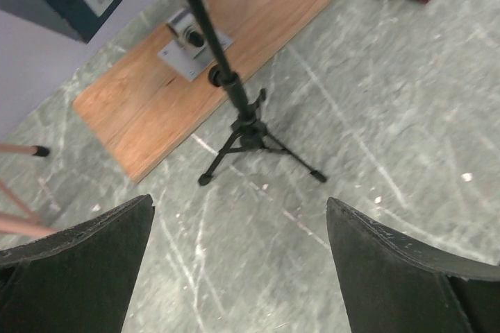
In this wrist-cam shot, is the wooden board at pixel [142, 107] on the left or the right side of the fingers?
Left
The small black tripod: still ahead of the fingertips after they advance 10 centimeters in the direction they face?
Yes
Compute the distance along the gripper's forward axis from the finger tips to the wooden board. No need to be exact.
30 centimeters
